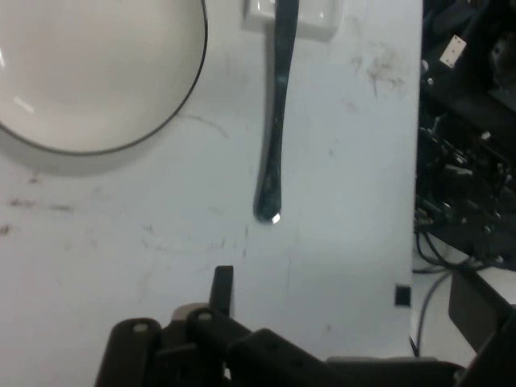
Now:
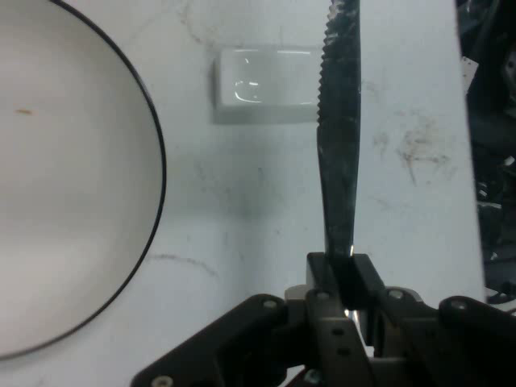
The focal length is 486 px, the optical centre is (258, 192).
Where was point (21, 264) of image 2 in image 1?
[99, 104]
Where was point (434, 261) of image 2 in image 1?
[381, 153]
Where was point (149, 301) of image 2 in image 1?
[180, 146]
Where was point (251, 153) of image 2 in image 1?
[263, 55]
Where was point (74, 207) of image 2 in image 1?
[139, 71]
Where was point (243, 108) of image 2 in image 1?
[263, 19]
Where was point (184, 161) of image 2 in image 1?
[216, 53]
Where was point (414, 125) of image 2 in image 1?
[381, 53]
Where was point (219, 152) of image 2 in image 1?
[241, 51]
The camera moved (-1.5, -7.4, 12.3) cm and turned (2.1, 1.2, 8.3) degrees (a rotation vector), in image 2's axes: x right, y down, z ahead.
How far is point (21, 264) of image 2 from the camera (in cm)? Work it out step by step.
Match in image 1: (99, 104)
Lens distortion: small
Without the rotation = (99, 104) rotated by (-2.1, -1.2, -8.3) degrees = (79, 146)
Shift in y = 146 - 264 = -118 px
Pixels from centre = 146 - 192 = -46 px
Depth = (focal length * move down - pixels from centre * move ahead) / shift = (486 * (-7.4) - (-46) * 12.3) / (-118) = (-3596.4 - (-565.8)) / (-118) = -3030.6 / (-118) = 25.7 cm
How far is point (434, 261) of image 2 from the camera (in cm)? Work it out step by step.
Match in image 1: (381, 153)
Lens distortion: small
Without the rotation = (381, 153) rotated by (-2.1, -1.2, -8.3) degrees = (364, 155)
Shift in y = 155 - 261 = -106 px
Pixels from centre = 155 - 192 = -37 px
Depth = (focal length * move down - pixels from centre * move ahead) / shift = (486 * (-7.4) - (-37) * 12.3) / (-106) = (-3596.4 - (-455.1)) / (-106) = -3141.3 / (-106) = 29.6 cm
